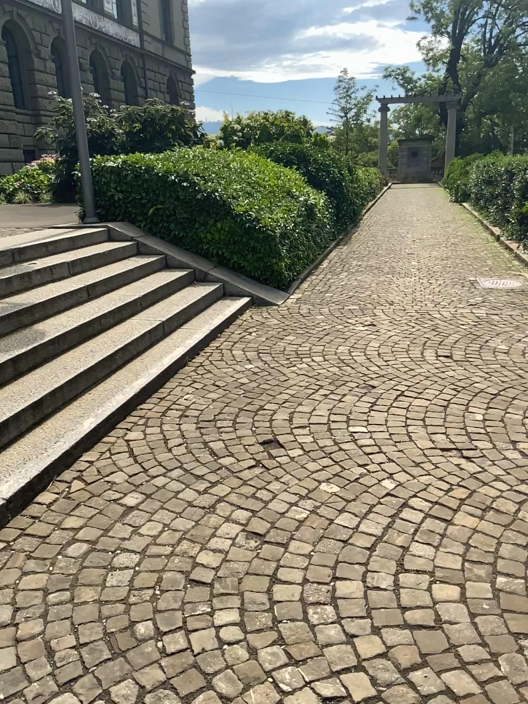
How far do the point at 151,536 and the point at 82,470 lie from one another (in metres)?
0.69

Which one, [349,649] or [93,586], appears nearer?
[349,649]

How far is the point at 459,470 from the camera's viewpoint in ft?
9.36

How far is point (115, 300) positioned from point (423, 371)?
2596 mm

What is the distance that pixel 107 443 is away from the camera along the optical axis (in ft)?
10.5

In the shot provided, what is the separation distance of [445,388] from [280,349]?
4.84ft

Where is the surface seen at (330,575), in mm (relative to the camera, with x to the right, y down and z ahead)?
(248, 850, 2158)

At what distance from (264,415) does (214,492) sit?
2.92ft

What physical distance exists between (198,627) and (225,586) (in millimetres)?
213

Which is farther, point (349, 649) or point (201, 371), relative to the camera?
point (201, 371)

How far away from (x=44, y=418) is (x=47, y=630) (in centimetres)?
148

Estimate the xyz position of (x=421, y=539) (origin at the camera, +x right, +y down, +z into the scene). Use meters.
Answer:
(0.63, 0.78, 2.34)

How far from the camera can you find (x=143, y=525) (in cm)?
250

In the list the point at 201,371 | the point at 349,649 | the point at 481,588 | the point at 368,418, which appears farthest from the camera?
the point at 201,371

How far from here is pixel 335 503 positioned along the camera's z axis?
8.61 feet

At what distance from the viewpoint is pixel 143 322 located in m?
4.82

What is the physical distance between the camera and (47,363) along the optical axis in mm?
3680

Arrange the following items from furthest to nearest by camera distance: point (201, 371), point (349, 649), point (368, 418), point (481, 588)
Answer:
point (201, 371) > point (368, 418) > point (481, 588) > point (349, 649)

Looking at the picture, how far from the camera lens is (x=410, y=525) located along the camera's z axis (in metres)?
2.44

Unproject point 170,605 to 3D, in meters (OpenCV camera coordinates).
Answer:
(-0.32, 0.91, 2.04)

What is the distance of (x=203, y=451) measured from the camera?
314 cm

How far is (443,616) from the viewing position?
6.36ft

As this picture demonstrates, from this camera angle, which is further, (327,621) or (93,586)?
(93,586)
